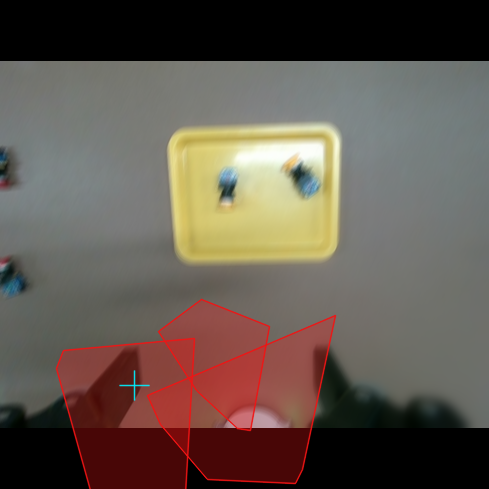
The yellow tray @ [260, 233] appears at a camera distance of 62.6 centimeters.
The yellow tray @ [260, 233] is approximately 33.3 centimeters in width.
